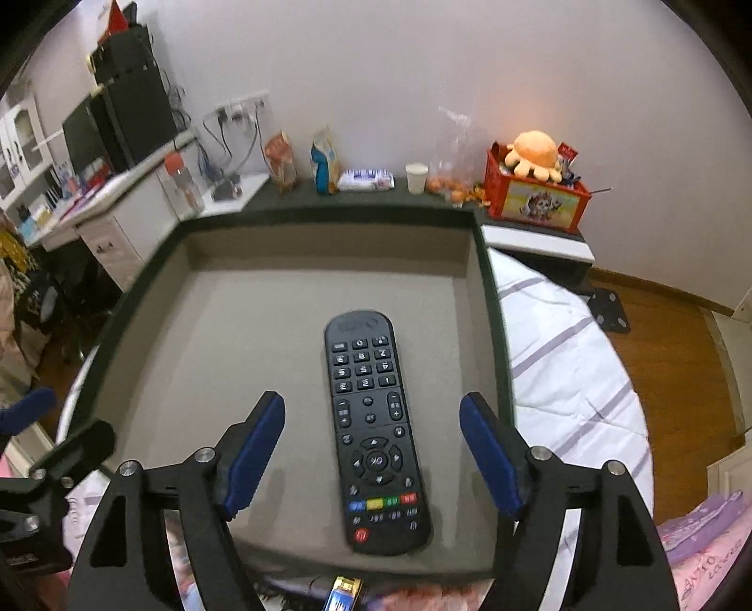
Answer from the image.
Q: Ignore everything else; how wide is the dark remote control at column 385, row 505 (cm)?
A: My estimate is 4.1 cm.
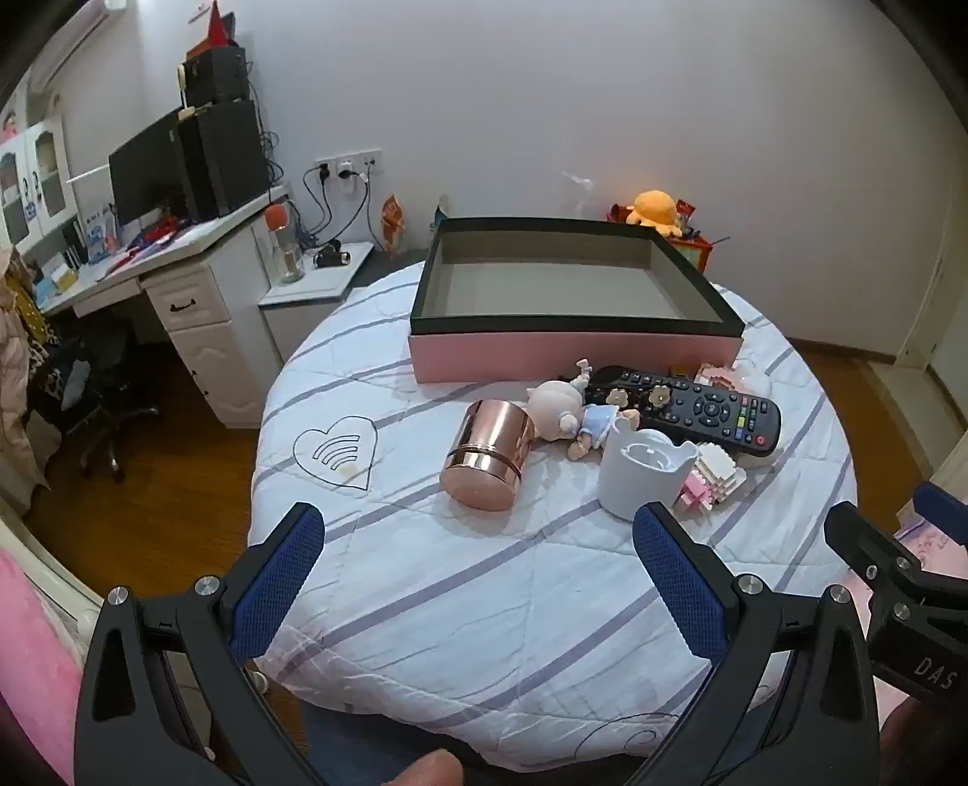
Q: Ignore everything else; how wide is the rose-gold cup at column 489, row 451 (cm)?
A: My estimate is 4.1 cm.
